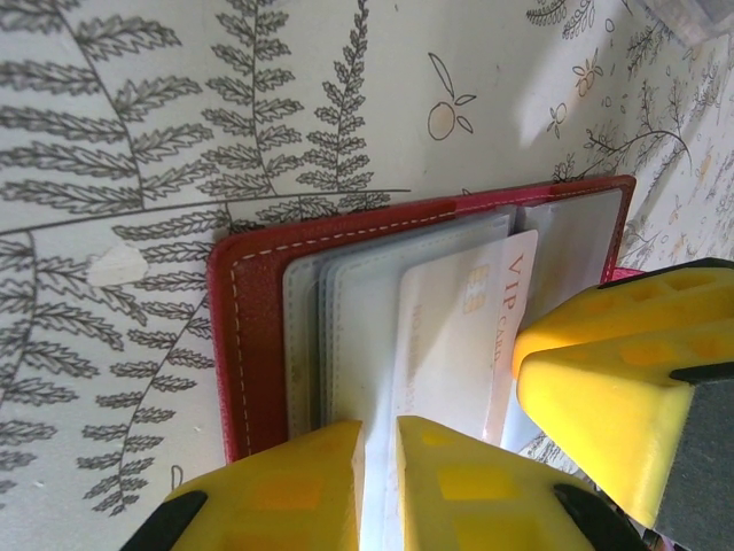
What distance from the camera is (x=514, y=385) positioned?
142 millimetres

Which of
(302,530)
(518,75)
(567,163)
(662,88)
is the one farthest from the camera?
(662,88)

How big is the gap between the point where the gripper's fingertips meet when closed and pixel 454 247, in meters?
0.044

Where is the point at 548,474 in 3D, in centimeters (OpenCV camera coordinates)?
(2.6, 2.9, 6.5)

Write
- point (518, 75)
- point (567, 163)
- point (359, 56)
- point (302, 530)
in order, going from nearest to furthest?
1. point (302, 530)
2. point (359, 56)
3. point (518, 75)
4. point (567, 163)

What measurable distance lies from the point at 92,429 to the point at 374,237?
5.6cm

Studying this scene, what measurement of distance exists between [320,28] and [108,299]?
0.169ft

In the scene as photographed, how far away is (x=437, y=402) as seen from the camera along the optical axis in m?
0.111

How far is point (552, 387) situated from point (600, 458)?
0.060 feet

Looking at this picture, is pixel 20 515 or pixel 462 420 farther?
pixel 462 420

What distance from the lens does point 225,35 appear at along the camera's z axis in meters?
0.061

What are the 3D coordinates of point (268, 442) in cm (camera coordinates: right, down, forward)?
(-1.9, 3.1, 8.3)

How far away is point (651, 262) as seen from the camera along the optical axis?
0.242 meters

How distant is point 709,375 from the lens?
8.5 cm

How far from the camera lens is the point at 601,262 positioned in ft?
0.538

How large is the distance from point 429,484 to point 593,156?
0.427 ft

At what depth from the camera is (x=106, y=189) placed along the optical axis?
57mm

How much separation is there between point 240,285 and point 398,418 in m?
0.042

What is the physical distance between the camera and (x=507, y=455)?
72 mm

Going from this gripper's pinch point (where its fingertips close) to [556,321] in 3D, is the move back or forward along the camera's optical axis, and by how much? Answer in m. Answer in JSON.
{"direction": "forward", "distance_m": 0.036}

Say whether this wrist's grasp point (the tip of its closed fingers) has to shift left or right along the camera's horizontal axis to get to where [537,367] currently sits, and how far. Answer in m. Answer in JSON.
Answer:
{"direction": "right", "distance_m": 0.040}

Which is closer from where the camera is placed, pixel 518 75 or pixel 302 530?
pixel 302 530

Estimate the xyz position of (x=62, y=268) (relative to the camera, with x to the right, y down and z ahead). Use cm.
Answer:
(-4.0, -0.1, 5.7)

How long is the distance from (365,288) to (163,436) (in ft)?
0.139

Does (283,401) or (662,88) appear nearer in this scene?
(283,401)

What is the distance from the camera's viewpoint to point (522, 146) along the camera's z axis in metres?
0.119

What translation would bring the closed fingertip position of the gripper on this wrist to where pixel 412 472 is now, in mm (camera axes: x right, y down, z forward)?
(4, -5, -26)
